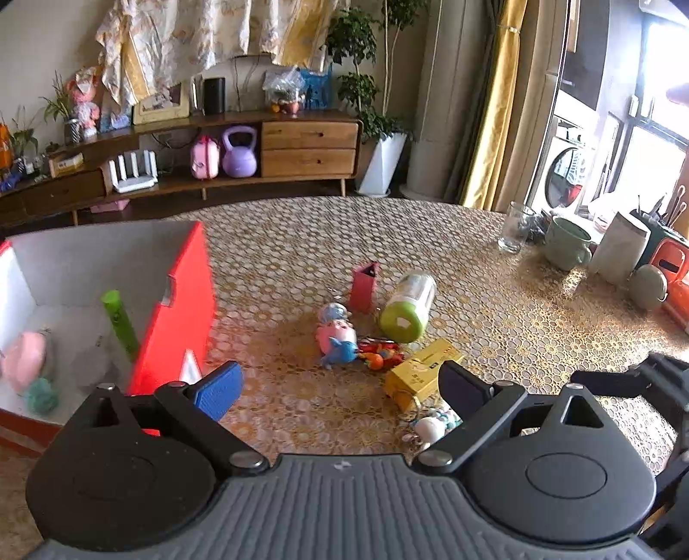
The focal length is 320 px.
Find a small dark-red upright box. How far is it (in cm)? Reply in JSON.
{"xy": [364, 286], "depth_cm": 33.0}
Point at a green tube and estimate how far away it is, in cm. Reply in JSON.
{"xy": [118, 321], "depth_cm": 21.9}
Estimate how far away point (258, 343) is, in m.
0.300
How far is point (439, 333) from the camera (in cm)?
33.5
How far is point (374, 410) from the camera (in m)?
0.254
